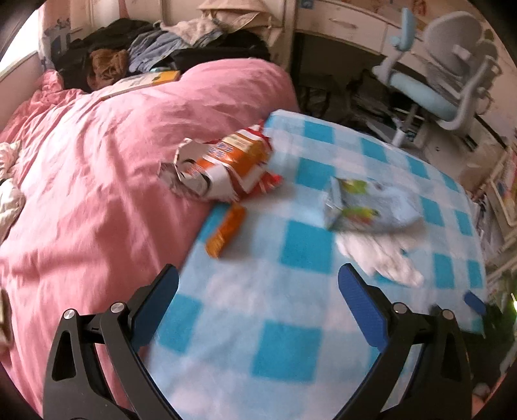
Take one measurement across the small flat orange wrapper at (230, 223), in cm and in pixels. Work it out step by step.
Physical size ≈ 6.1 cm
Edges: (208, 255), (243, 206)
Size in the image = sqrt((243 - 208)^2 + (255 - 206)^2) = 60 px
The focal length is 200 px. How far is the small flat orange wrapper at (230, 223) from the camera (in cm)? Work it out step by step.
Distance = focal length * physical size / size in the image = 200 * 6.1 / 60 = 20.3 cm
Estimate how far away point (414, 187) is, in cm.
26.7
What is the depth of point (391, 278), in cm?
17.7
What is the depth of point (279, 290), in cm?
17.2
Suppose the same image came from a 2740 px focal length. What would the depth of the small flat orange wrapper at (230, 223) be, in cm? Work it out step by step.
Distance = focal length * physical size / size in the image = 2740 * 6.1 / 60 = 278.6 cm
